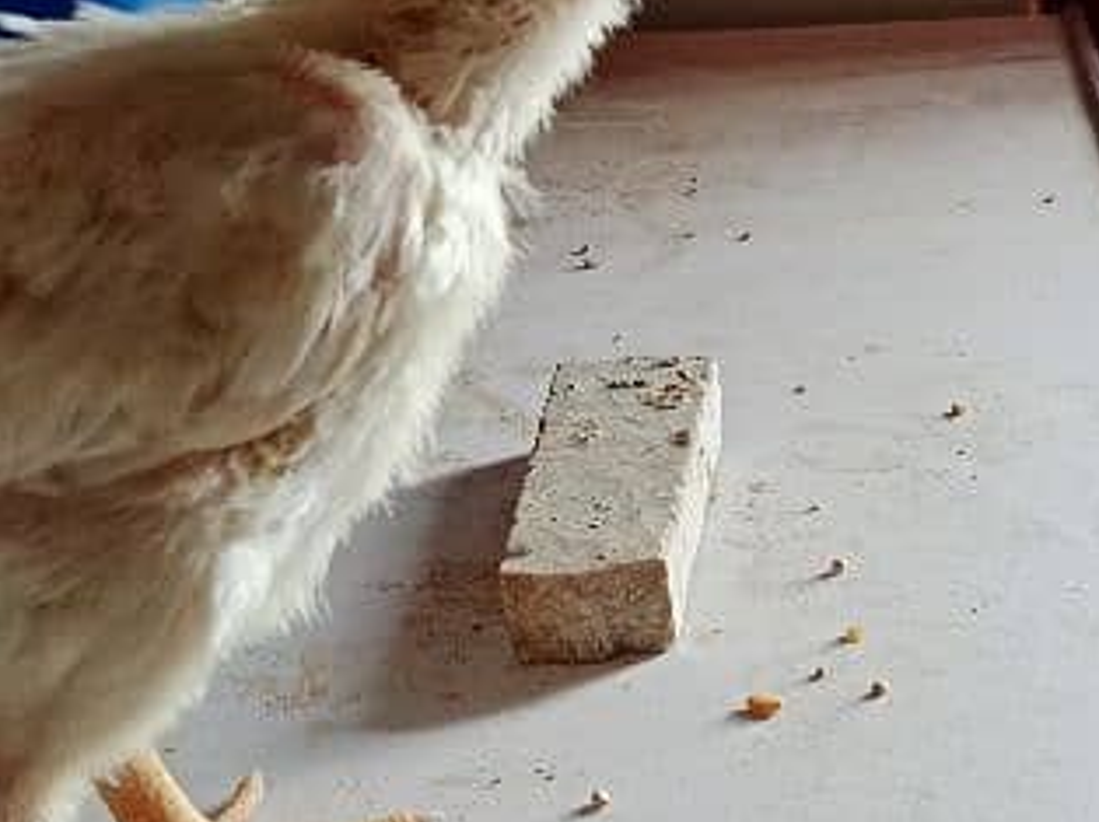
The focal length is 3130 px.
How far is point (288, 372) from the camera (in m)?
0.433
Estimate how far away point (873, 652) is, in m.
0.546
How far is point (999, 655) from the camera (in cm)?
53.8
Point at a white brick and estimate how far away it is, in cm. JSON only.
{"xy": [610, 508], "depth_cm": 56.1}
